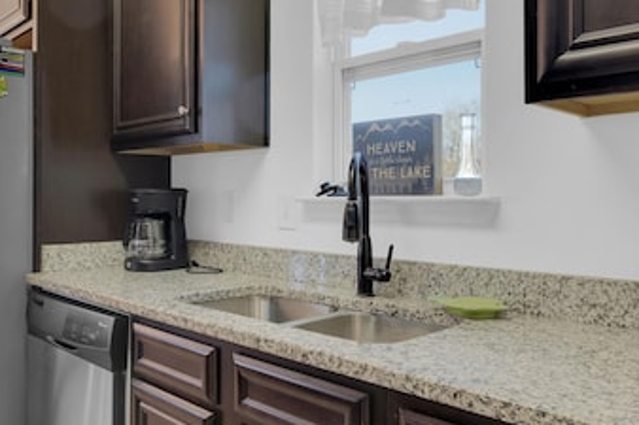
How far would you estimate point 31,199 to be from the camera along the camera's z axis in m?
2.10

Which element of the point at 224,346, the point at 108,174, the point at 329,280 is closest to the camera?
the point at 224,346

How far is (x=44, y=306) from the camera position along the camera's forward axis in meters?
1.96

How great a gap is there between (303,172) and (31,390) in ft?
4.21

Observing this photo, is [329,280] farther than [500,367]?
Yes

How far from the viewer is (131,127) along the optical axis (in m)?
2.28

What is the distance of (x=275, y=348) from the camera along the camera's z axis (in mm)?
1220

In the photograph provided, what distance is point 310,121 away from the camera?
212cm

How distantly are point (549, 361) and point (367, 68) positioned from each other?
124 cm

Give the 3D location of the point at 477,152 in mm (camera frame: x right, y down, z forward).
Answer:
(454, -180, 1812)

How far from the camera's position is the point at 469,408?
0.94 m

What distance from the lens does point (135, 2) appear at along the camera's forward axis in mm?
2246

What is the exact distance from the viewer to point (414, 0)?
1806 millimetres

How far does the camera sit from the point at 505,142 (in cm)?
164

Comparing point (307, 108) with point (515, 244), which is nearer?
point (515, 244)

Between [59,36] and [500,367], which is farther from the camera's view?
[59,36]

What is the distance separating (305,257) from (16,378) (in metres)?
1.16

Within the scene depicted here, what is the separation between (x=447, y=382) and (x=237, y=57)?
1520 mm

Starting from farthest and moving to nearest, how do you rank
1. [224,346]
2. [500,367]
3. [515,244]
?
[515,244] > [224,346] > [500,367]

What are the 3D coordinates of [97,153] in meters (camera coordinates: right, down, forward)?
(-0.93, -0.25, 2.33)

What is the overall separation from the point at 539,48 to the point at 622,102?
31 centimetres

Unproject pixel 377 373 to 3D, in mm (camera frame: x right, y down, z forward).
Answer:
(94, 278, 1045)

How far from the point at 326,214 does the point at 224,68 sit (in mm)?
641
